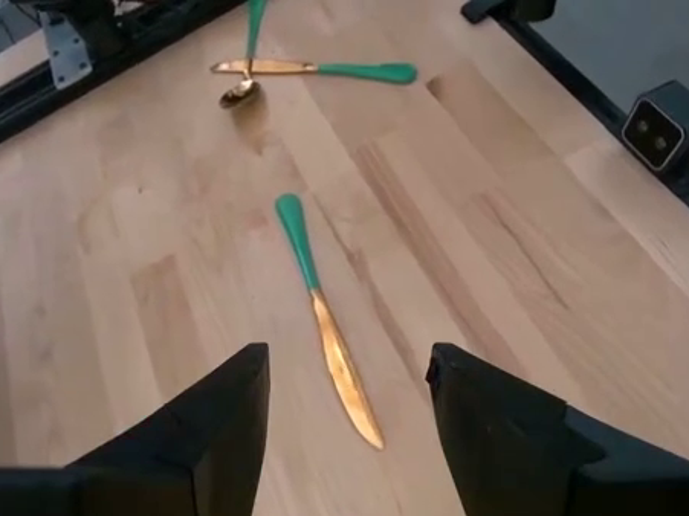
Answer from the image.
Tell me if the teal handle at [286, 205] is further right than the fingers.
no

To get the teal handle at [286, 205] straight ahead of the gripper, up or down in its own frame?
Down.

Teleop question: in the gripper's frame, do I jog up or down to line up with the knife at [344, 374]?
Down.

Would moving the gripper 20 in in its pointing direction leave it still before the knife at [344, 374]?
no

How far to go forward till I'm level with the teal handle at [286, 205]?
Approximately 33.8 cm.

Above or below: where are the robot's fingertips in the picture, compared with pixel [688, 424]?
Above.

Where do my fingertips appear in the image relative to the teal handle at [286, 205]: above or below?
Below.

